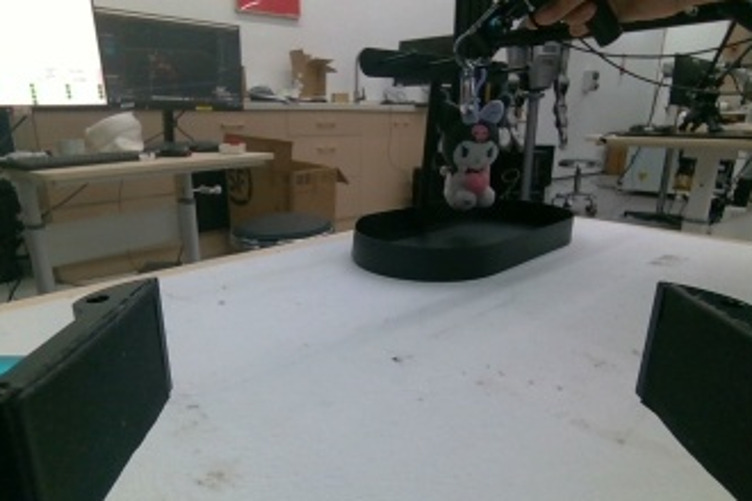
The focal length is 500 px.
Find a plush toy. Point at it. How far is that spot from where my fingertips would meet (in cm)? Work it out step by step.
Where the fingertips would meet: at (396, 305), depth ≈ 11.4 cm
Plush toy: at (468, 130), depth ≈ 52.3 cm
Ahead = object depth - fingertip depth = 52.3 - 11.4 = 40.9 cm
Right of the fingertips ≈ 11.1 cm
Down from the fingertips ≈ -15.8 cm
Total distance = sqrt(ahead^2 + right^2 + down^2) = sqrt(40.9^2 + 11.1^2 + (-15.8)^2) = 45.2 cm
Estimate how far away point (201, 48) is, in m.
1.890
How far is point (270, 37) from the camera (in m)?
2.880
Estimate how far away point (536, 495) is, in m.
0.184
